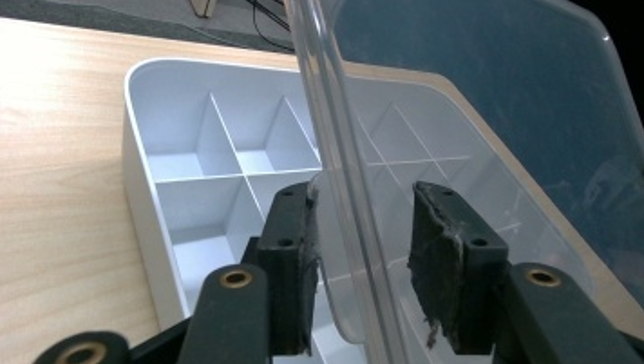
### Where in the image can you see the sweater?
not found

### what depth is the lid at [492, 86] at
8.0 inches

